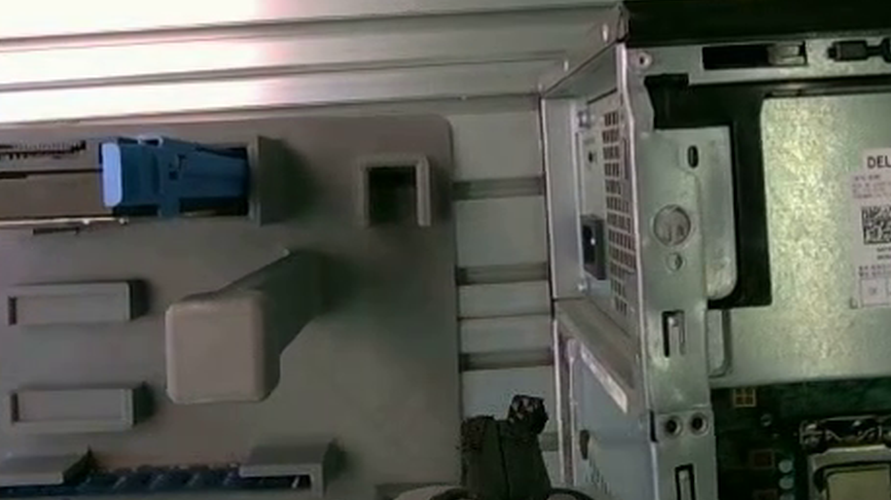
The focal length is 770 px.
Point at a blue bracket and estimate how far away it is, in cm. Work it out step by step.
Position in the image: (166, 178)
Edges: (175, 141), (175, 214)
Apparent size = 214 - 141 = 73 px
Actual size ≈ 2.3 cm
Depth = focal length · actual size / apparent size = 770 · 2.3 / 73 = 24.3 cm
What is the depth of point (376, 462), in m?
0.350
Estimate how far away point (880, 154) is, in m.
0.204
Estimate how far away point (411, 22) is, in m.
0.362
